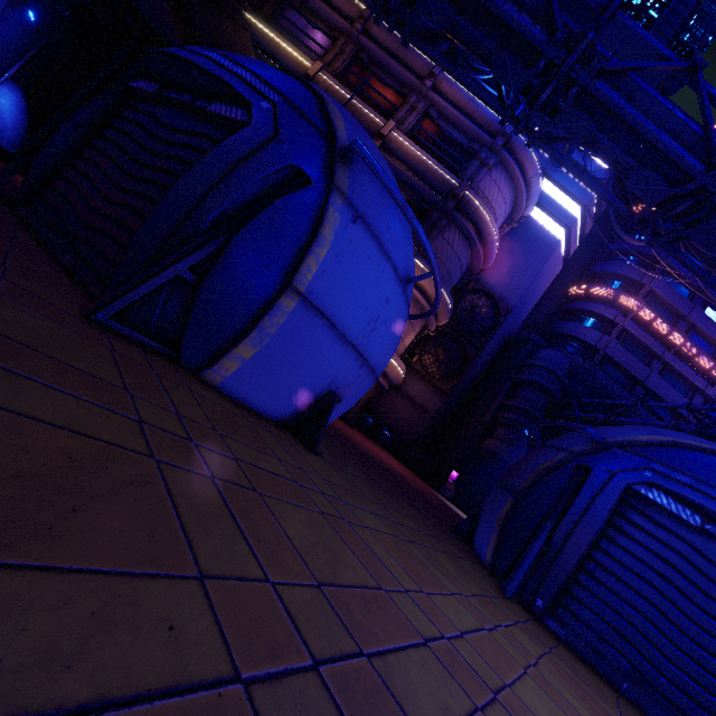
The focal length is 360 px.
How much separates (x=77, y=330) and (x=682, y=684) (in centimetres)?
974

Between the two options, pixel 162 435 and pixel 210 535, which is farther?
pixel 162 435

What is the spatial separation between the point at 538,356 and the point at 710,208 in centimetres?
1601

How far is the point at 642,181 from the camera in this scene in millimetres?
9938

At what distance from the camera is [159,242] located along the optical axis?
14.0ft

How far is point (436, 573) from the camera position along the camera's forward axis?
174 inches

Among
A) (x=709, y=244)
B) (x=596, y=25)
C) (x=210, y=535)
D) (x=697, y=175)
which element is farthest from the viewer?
(x=596, y=25)

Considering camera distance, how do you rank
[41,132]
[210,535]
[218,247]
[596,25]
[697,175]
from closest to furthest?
[210,535]
[218,247]
[697,175]
[41,132]
[596,25]

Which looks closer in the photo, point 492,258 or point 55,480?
point 55,480

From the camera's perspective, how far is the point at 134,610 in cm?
119

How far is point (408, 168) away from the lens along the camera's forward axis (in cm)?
1925

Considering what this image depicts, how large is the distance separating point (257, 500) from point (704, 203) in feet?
45.1

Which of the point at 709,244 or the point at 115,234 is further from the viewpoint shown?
the point at 709,244

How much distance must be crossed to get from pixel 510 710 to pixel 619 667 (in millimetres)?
5574

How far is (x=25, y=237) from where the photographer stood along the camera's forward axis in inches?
198

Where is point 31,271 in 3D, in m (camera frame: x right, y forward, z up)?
(-3.47, 3.81, 0.92)

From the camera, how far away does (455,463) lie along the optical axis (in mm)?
24375

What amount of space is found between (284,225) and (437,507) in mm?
11836

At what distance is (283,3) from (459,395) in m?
27.4

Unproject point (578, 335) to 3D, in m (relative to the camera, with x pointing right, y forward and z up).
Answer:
(20.10, 32.56, 2.09)

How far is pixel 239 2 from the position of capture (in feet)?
43.3

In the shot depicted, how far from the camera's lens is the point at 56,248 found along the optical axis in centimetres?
526

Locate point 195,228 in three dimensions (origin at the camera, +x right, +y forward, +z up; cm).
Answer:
(-195, 428, 155)
